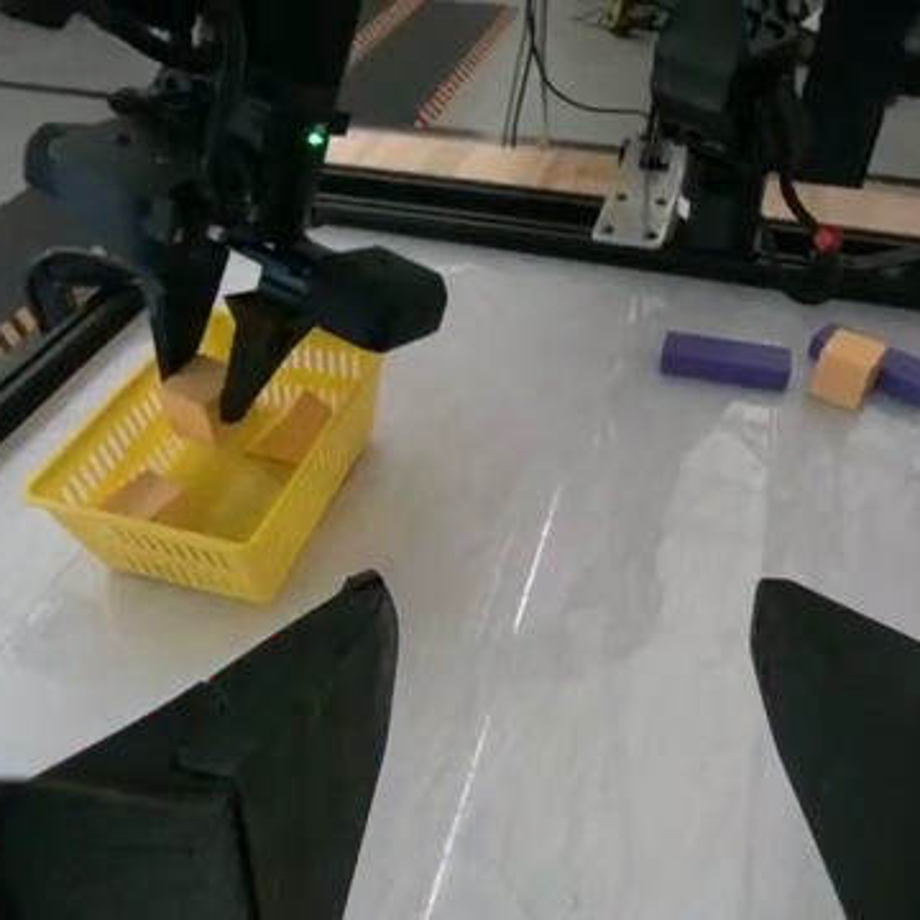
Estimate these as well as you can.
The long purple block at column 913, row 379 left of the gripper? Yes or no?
no

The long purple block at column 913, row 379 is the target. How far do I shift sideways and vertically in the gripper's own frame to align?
right 9.0 inches, down 2.4 inches

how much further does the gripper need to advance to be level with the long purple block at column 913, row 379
14.8 inches

